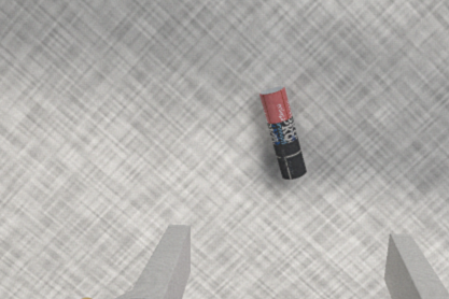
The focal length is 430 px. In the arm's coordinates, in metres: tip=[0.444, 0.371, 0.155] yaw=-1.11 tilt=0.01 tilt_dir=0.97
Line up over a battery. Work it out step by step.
Battery: at (283, 132)
Where the gripper would land: (285, 175)
Offset right in the picture ≈ -0.003 m
Offset up in the picture ≈ 0.030 m
Picture right, in the arm's axes = (cos(yaw), sin(yaw)) = (cos(-1.11), sin(-1.11)) = (0.445, -0.896)
Picture up, in the arm's axes = (-sin(yaw), cos(yaw)) = (0.896, 0.445)
Move = offset right * picture right + offset up * picture up = -0.003 * (0.445, -0.896) + 0.030 * (0.896, 0.445) = (0.026, 0.016) m
Target = tip + move = (0.444, 0.371) + (0.026, 0.016) = (0.470, 0.387) m
Distance to move = sqrt(0.026^2 + 0.016^2) = 0.031 m
Lined up before the move (within 0.02 m)? 0.031 >= 0.02, so no
